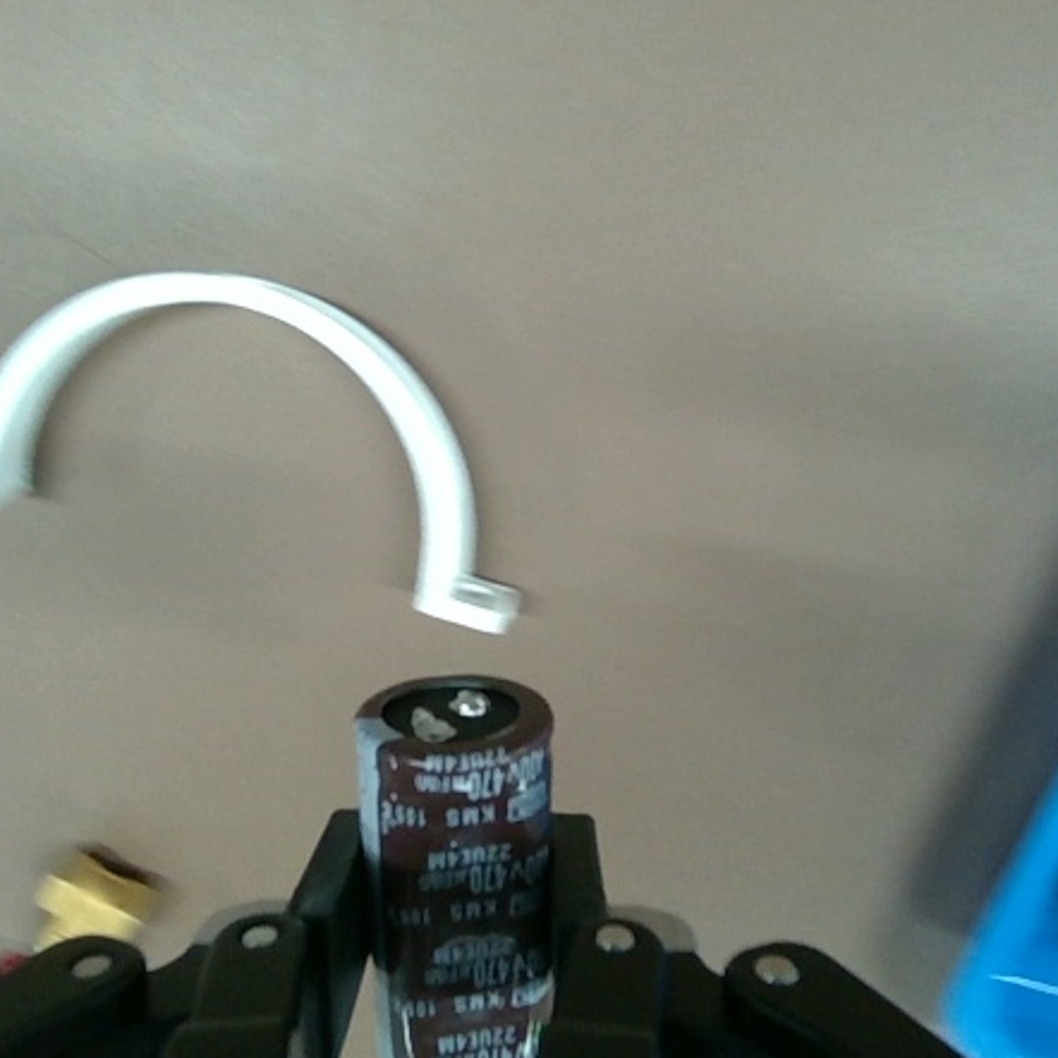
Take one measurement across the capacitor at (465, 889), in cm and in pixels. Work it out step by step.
True size ≈ 2.6 cm
Edge pixels: (373, 891), (550, 889)
Size in the image = sqrt((550 - 373)^2 + (891 - 889)^2) = 177 px
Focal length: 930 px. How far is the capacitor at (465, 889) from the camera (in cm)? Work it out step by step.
Depth = focal length * true size / size in the image = 930 * 2.6 / 177 = 13.7 cm
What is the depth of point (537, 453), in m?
0.307
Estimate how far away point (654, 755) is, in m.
0.339
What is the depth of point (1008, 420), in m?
0.293
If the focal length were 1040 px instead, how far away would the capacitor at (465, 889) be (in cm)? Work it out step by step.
Depth = focal length * true size / size in the image = 1040 * 2.6 / 177 = 15.3 cm
